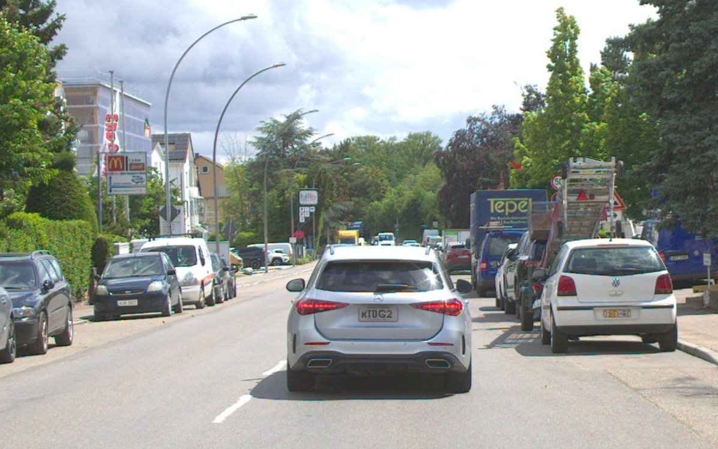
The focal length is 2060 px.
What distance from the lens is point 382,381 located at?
19851 mm

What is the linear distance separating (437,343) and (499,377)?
4.21m

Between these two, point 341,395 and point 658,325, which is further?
point 658,325

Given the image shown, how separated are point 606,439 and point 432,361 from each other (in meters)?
3.34

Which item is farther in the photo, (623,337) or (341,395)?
(623,337)

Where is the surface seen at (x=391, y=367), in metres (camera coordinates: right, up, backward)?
(0.30, -1.30, -18.92)

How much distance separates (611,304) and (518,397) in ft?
20.5

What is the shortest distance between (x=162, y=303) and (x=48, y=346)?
15.9m

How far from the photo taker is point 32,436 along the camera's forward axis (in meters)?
16.6

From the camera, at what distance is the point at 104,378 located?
2370 cm

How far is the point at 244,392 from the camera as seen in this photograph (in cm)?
2093

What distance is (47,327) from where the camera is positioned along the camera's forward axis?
28356mm

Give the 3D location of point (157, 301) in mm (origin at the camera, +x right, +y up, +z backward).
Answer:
(-4366, -1652, -44809)

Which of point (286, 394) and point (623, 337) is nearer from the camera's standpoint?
point (286, 394)

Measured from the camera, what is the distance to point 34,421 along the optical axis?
17940mm

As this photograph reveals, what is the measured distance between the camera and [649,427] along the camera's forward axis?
1675 cm

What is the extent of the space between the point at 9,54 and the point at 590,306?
19.7m

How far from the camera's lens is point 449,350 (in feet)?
62.7

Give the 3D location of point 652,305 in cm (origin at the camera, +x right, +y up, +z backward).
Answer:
(377, -103, -2637)

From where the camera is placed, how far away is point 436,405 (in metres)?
19.3

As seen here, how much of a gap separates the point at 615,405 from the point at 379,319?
2.32 m
